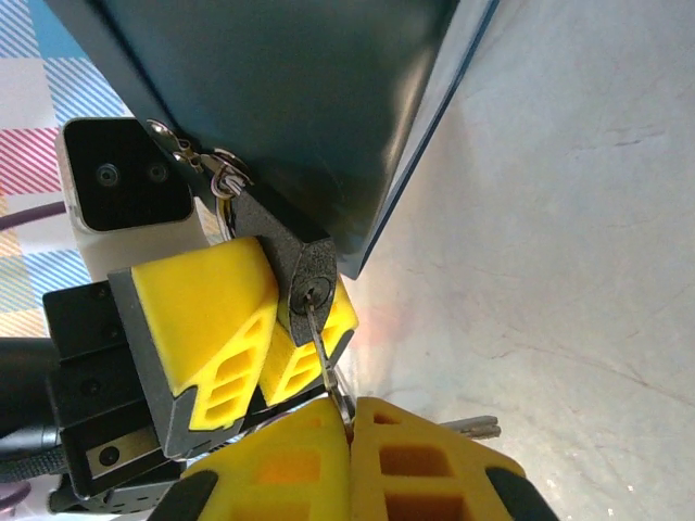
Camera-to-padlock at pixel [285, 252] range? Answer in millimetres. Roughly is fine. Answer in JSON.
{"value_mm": 95}
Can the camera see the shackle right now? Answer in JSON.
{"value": true}
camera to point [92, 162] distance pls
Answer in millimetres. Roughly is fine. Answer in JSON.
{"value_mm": 152}
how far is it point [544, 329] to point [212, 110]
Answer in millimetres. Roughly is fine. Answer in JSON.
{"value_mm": 162}
